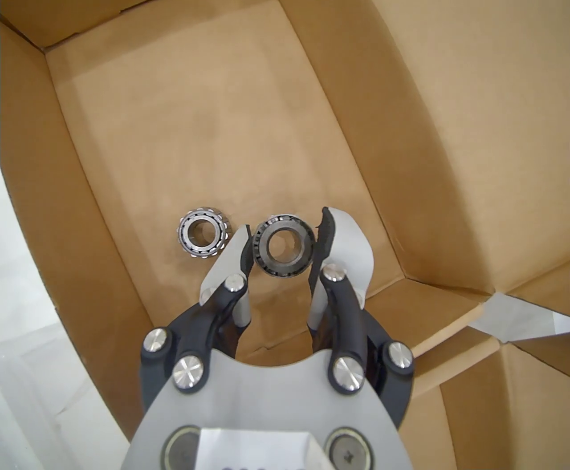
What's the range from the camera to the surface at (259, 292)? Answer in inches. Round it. approximately 6 in
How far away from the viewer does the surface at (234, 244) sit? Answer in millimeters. approximately 108 mm
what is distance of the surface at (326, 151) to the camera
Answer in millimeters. approximately 167 mm
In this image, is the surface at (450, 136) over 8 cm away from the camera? yes
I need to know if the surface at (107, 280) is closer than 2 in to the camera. no
